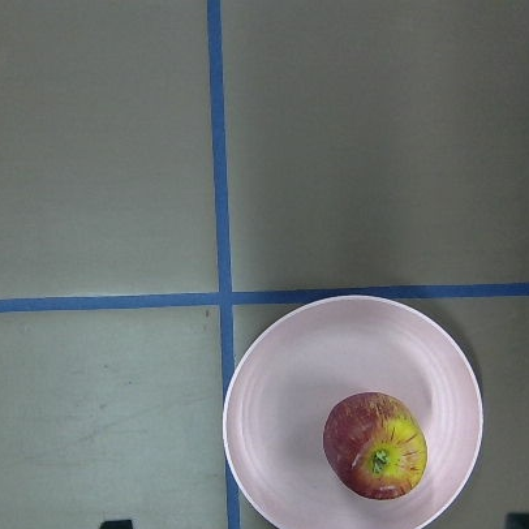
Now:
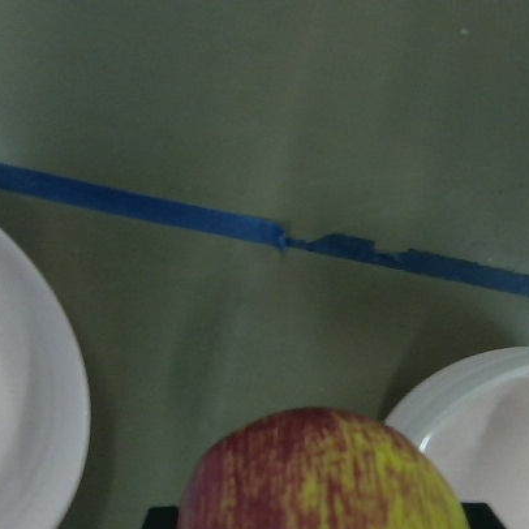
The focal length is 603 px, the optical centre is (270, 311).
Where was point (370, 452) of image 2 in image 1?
moved
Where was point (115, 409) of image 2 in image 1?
[480, 400]
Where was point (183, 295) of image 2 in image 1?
[505, 331]
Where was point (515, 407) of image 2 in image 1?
out of view
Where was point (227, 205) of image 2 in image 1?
[519, 280]
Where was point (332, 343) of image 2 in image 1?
out of view
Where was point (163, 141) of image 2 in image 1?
[482, 256]
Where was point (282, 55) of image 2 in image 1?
out of view
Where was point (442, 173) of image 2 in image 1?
out of view
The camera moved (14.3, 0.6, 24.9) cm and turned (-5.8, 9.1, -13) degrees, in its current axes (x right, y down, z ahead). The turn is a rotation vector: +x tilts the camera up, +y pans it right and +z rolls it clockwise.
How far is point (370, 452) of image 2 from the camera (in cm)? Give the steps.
Match in image 1: it moved, so can't triangulate
Estimated depth ≈ 13.0 cm
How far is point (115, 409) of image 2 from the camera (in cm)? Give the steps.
Match in image 1: (480, 400)
Lens distortion: small
With the camera's turn undone = (480, 400) rotated by (5.8, -9.1, 13) degrees = (359, 369)
Shift in x = 359 - 115 = 244 px
Pixels from centre = 359 - 270 = 89 px
Depth = (focal length · move right - pixels from centre · move ahead) / shift = (603 · 14.3 - 89 · 24.9) / 244 = (8622.9 - 2216.1) / 244 = 6406.8 / 244 = 26.3 cm
